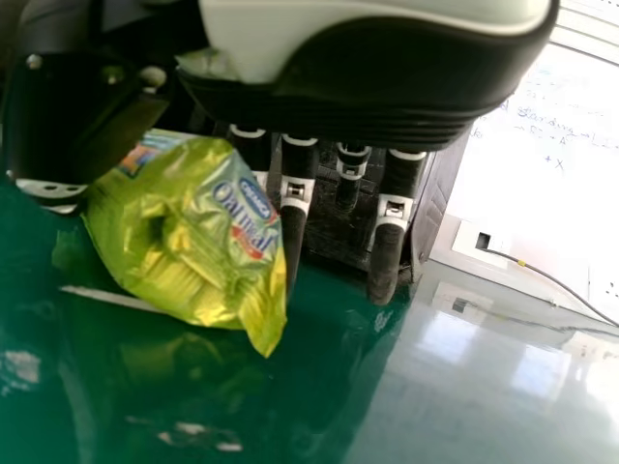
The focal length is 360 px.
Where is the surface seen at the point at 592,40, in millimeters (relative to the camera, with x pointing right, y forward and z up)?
(591, 638, 430)

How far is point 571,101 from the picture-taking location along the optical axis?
2.204 feet

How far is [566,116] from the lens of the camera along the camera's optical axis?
0.68 meters

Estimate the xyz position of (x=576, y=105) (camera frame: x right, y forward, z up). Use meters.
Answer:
(0.531, 0.666, 0.266)

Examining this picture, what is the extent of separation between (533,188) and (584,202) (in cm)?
11.8

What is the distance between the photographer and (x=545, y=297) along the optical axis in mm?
628

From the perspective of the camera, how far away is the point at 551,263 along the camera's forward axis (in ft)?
2.14

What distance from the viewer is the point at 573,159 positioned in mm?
671

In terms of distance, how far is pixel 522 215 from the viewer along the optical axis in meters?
0.70

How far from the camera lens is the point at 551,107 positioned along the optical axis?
0.69 meters

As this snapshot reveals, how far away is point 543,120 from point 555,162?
9.9 centimetres

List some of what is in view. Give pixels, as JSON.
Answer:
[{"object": "packet", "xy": [193, 236]}]

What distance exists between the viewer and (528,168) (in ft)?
2.32

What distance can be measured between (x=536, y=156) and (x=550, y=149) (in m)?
0.04

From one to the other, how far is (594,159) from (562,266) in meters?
0.24
